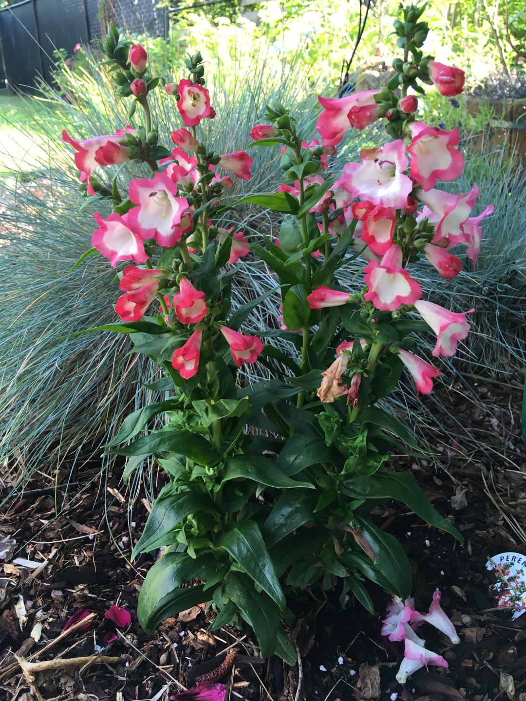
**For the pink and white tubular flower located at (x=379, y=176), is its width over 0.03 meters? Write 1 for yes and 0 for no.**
1

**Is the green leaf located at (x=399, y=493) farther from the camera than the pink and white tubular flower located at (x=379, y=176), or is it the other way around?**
green leaf

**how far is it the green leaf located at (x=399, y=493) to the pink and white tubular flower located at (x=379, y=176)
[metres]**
0.237

